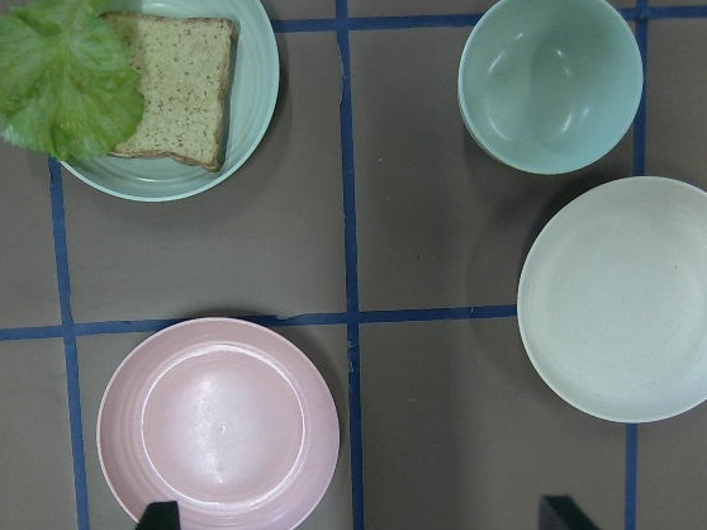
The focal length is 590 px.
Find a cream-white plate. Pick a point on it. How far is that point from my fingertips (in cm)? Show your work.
Where the fingertips would meet: at (355, 512), depth ≈ 16.0 cm
Cream-white plate: at (615, 292), depth ≈ 49.7 cm
Ahead = object depth - fingertip depth = 49.7 - 16.0 = 33.7 cm
Right of the fingertips ≈ 24.6 cm
Down from the fingertips ≈ -6.5 cm
Straight-line distance = √(ahead² + right² + down²) = √(33.7² + 24.6² + (-6.5)²) = 42.2 cm
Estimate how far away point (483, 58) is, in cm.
46.2
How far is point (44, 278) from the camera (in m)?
0.50
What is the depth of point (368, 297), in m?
0.50
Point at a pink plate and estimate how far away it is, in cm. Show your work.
Location: (218, 419)
Edge pixels: (112, 376), (325, 492)
Size in the image = √((325 - 112)² + (492 - 376)²) = 243 px
Physical size ≈ 20.5 cm
Distance from the camera = focal length · physical size / size in the image = 590 · 20.5 / 243 = 49.8 cm
